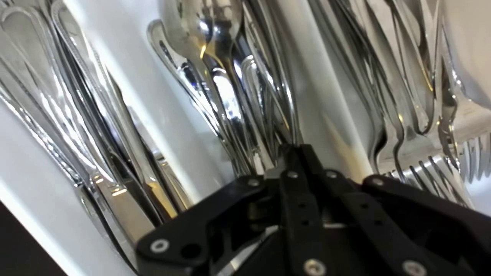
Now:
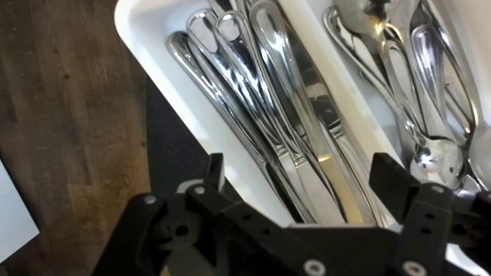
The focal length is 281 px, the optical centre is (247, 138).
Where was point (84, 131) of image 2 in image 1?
out of view
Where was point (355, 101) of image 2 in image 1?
[154, 134]
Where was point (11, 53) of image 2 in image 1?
out of view
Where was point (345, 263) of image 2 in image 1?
on the gripper
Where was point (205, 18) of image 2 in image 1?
out of view
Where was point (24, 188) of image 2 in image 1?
out of view
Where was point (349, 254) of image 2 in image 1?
on the gripper
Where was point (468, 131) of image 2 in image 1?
hidden
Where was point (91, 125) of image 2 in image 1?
hidden
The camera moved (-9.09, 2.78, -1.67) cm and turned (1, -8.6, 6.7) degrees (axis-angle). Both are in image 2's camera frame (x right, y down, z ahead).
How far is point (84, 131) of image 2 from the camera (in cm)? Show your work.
Same point in image 1: out of view, so can't triangulate
Estimated depth ≈ 114.7 cm
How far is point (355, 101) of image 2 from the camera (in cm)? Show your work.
Same point in image 1: (154, 134)
Lens distortion: small
With the camera's turn undone = (154, 134) rotated by (-1, 8.6, -6.7) degrees = (199, 147)
Parallax in x = 199 - 355 = -156 px
Pixels from centre = 199 - 247 = -48 px
Depth = (focal length × move right - pixels from centre × move ahead) / parallax = (281 × (-9.09) - (-48) × (-1.67)) / (-156) = (-2554.29 - 80.16) / (-156) = -2634.45 / (-156) = 16.9 cm
